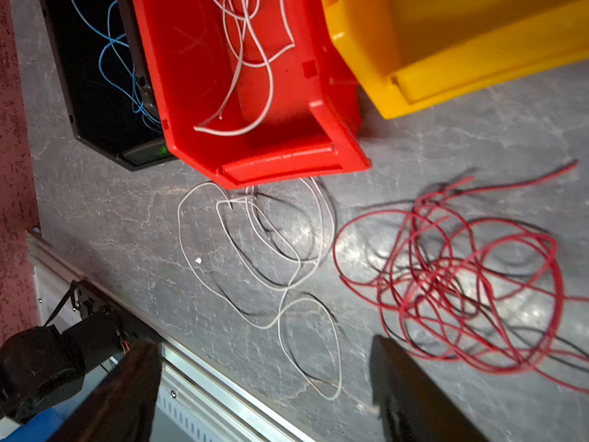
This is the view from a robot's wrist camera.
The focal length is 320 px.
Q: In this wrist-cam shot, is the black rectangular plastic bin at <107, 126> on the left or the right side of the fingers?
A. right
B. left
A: B.
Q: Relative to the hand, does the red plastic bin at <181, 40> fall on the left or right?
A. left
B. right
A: A.
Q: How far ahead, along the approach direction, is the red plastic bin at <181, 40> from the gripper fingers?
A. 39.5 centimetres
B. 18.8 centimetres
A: B.
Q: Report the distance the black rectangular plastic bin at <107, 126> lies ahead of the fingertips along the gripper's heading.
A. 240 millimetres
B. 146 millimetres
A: A.
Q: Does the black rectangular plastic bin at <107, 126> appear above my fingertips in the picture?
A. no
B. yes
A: B.
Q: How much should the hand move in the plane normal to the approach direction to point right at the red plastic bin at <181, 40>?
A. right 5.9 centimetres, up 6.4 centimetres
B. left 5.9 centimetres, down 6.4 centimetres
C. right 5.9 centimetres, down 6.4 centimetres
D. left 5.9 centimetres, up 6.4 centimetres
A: D.
